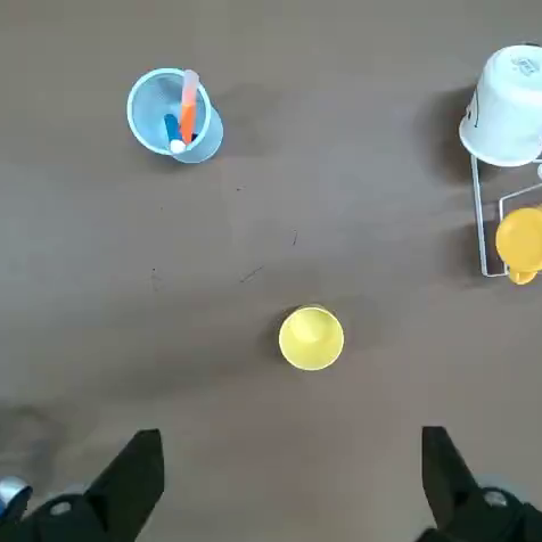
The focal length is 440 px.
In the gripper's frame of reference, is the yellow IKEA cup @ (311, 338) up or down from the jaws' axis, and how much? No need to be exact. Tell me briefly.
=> Move 7 cm down.
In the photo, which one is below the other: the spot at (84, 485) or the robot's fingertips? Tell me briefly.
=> The spot at (84, 485) appears below the robot's fingertips in the photo.
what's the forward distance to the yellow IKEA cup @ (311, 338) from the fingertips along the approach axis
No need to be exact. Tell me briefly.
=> About 41 cm.
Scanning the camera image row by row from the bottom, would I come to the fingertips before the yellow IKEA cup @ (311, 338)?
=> Yes.
